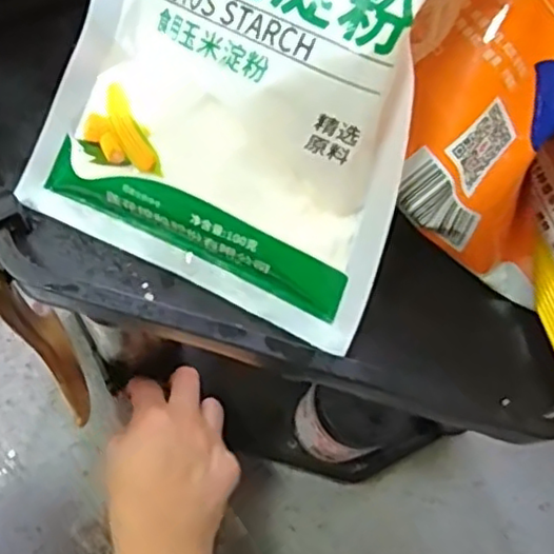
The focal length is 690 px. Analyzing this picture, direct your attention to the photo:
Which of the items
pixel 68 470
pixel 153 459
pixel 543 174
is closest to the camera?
pixel 543 174

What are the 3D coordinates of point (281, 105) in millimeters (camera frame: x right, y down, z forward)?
(1, -48, 192)

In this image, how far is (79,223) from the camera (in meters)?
0.235

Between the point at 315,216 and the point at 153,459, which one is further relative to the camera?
the point at 153,459

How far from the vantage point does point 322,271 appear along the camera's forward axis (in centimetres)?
22.0

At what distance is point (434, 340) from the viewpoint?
244 millimetres

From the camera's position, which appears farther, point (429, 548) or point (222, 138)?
point (429, 548)

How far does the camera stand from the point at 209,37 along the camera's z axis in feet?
0.631

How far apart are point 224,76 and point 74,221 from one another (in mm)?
80

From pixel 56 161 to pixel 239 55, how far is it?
3.19 inches

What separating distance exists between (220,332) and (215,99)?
0.072 metres

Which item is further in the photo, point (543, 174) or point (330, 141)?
point (543, 174)

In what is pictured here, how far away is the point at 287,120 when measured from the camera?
0.195m

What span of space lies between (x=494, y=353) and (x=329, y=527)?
32.5cm

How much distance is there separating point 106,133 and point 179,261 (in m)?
0.049

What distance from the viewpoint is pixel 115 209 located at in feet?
0.754

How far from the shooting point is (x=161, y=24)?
0.670 feet

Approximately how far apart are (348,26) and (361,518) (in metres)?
0.427

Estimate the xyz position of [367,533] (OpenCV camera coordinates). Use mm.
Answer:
(64, 186, 527)

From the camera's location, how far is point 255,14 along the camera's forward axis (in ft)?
0.614

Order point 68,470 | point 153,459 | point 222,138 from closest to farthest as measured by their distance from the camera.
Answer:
point 222,138 → point 153,459 → point 68,470

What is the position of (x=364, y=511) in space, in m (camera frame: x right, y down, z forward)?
(0.063, 0.171, 0.530)

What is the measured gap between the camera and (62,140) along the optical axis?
230 millimetres
